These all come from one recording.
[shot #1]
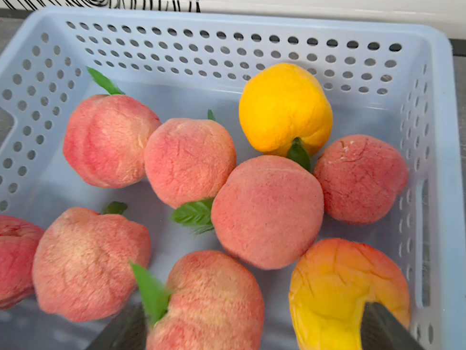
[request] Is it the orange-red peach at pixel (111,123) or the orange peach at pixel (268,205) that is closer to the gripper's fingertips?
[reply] The orange peach.
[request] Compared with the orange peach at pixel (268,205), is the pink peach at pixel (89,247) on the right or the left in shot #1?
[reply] Left.
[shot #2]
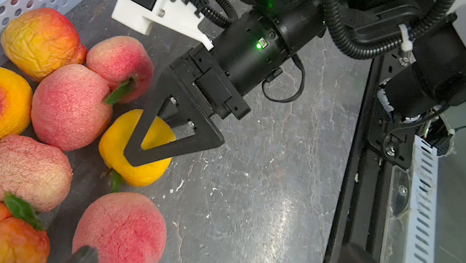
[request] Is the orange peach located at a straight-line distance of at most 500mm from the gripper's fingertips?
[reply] Yes.
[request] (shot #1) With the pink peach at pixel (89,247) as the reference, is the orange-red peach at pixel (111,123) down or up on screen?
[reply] Up.
